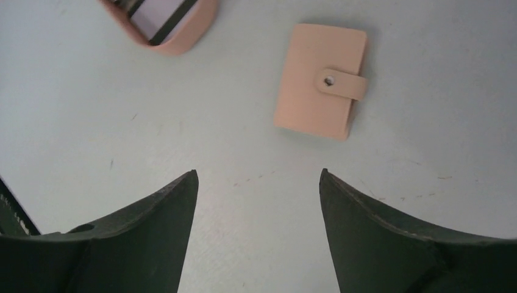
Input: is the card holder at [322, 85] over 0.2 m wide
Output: No.
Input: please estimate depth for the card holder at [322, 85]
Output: 24.7 cm.
